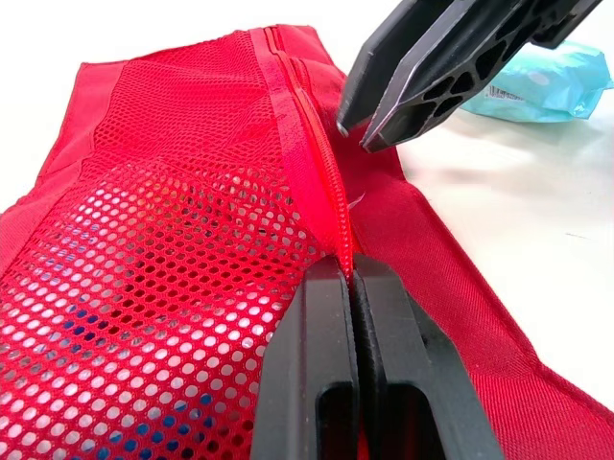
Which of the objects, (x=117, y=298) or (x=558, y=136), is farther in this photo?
(x=558, y=136)

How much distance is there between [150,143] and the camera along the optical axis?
0.518ft

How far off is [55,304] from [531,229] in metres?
0.155

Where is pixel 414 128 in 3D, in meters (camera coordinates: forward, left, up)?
(0.129, -0.037, 0.035)

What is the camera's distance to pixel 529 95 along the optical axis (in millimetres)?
176

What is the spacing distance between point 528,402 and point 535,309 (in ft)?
0.093

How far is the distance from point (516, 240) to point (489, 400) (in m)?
0.060

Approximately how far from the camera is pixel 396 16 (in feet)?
0.432

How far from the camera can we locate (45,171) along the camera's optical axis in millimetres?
170

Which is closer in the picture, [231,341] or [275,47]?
[231,341]

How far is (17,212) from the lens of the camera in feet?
0.478

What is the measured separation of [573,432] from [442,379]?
0.185ft

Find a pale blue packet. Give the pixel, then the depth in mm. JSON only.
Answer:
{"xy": [537, 90], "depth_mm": 173}

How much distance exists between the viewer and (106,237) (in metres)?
0.120

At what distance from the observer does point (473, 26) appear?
109mm

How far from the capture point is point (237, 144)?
0.146 meters

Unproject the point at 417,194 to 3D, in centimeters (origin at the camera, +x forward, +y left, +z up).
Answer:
(14.6, -4.2, 1.4)

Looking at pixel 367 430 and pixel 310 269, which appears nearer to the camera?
pixel 367 430
